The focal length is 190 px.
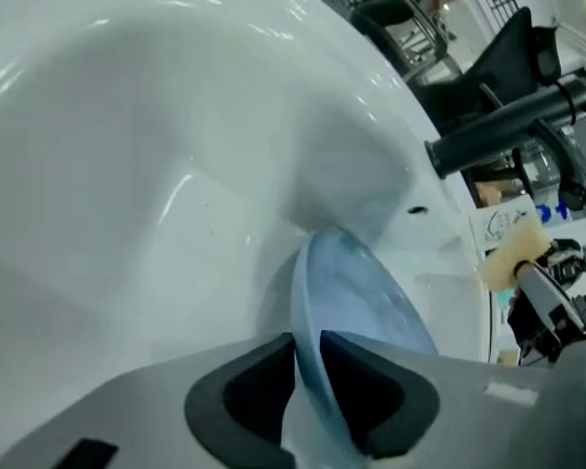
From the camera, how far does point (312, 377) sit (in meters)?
0.081

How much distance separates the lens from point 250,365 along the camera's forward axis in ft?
0.224

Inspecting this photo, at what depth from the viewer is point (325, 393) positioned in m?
0.072

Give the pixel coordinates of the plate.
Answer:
(347, 303)

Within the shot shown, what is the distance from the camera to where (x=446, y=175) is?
0.160 meters

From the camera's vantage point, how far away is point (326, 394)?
7.2cm
